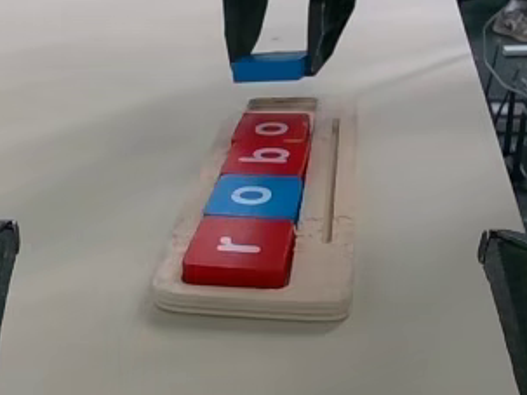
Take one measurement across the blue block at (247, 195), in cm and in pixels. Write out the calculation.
True span ≈ 3.1 cm
Edge pixels: (212, 193), (299, 199)
Apparent span = √((299 - 212)² + (199 - 193)²) = 87 px
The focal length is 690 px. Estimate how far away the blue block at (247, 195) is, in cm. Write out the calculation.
Distance from the camera = focal length · true span / apparent span = 690 · 3.1 / 87 = 24.6 cm
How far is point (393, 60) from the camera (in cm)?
36.6
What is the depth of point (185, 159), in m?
0.31
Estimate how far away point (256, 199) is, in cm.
23.9
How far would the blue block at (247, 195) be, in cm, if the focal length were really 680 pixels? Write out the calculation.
Distance from the camera = focal length · true span / apparent span = 680 · 3.1 / 87 = 24.2 cm
